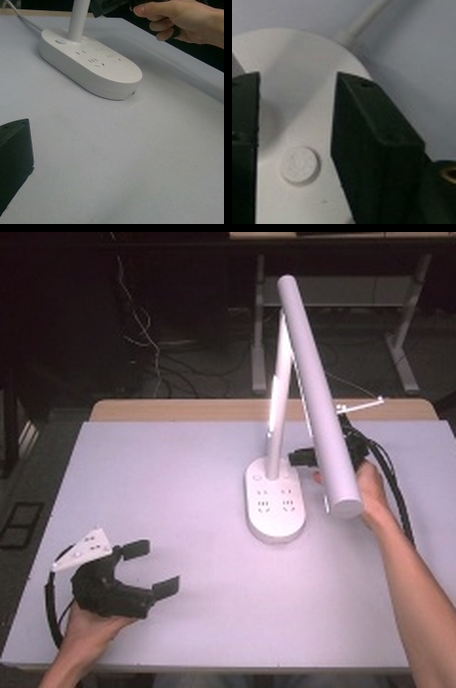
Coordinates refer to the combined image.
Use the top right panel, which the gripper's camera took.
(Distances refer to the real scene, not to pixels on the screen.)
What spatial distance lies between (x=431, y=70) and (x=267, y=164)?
8.7cm

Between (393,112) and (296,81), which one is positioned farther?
(296,81)

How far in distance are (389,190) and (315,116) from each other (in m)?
0.083

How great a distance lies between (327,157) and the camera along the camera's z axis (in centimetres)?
15.2

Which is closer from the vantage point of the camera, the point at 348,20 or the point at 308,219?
the point at 308,219

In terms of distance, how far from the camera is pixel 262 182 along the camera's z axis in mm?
151

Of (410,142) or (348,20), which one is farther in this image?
(348,20)

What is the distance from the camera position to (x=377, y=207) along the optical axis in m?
0.081

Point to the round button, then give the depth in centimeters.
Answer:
[300, 164], 15.0 centimeters

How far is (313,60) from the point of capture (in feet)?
0.562

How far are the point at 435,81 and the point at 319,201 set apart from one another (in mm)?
80

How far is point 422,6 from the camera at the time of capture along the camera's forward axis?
8.31 inches

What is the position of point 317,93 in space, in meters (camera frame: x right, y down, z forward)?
(-0.011, -0.007, 0.164)

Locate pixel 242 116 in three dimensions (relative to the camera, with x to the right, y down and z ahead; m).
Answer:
(-0.019, 0.001, 0.079)

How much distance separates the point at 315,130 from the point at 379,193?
80 mm

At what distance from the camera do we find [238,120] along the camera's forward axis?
78mm

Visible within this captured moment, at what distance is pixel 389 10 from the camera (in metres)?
0.214

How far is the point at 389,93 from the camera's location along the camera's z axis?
0.640ft
